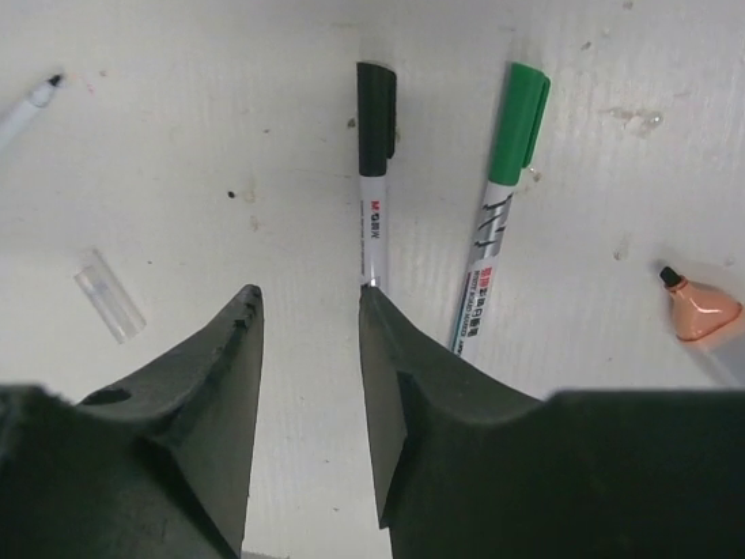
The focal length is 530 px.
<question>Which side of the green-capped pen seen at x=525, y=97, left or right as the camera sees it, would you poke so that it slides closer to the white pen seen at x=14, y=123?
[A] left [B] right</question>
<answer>B</answer>
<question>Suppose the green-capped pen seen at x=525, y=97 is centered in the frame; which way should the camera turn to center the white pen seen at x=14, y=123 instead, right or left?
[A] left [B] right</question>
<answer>A</answer>
